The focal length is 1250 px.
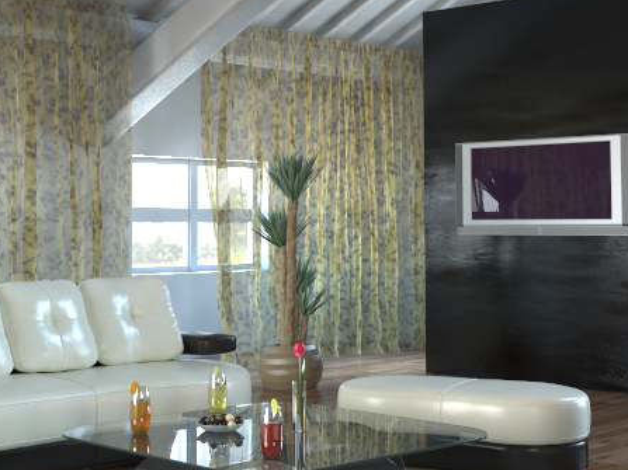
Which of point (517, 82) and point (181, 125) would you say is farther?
point (181, 125)

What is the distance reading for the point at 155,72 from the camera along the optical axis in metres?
8.57

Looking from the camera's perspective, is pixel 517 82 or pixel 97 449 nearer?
pixel 97 449

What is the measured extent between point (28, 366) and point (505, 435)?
2090 millimetres

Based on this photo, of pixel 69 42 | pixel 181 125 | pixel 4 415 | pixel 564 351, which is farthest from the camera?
pixel 69 42

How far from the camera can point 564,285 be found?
8231mm

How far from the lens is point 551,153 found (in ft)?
27.0

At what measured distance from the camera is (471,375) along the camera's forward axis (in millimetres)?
8739

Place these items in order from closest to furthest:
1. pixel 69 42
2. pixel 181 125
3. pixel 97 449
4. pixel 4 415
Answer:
pixel 4 415 < pixel 97 449 < pixel 181 125 < pixel 69 42

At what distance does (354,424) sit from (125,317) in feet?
5.61

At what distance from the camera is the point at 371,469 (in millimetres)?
4264

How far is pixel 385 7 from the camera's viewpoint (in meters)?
10.1

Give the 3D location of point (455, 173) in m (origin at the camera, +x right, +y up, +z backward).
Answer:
(0.99, 0.44, -8.74)

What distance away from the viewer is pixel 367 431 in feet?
15.1

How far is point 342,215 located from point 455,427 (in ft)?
40.8

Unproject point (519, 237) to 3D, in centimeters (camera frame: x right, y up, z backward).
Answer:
(138, -1, -846)

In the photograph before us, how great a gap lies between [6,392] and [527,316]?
429 centimetres

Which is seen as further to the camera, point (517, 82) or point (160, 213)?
point (160, 213)

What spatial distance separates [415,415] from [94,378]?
140cm

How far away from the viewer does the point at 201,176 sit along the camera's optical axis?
1031 cm

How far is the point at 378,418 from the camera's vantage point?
490 cm

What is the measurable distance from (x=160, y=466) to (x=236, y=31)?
4620 millimetres

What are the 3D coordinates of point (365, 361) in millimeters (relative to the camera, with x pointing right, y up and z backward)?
(402, -977, -9802)
